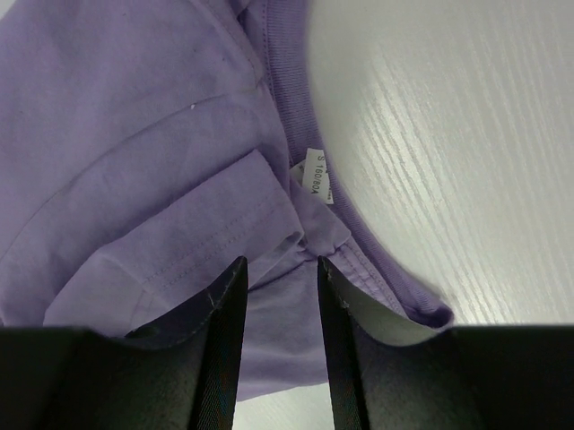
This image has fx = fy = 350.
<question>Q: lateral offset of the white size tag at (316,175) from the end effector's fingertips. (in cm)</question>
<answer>Right 1.7 centimetres.</answer>
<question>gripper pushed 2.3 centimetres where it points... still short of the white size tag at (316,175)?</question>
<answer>Yes.</answer>
